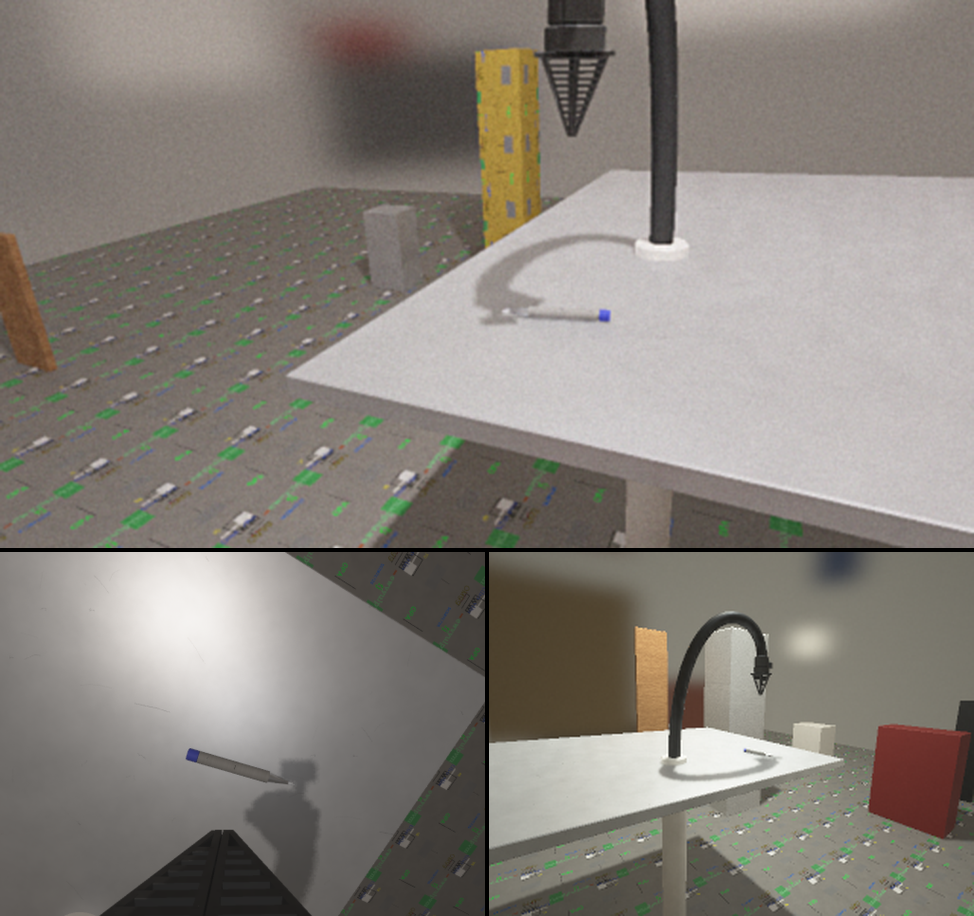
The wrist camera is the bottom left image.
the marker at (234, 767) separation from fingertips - 23 centimeters
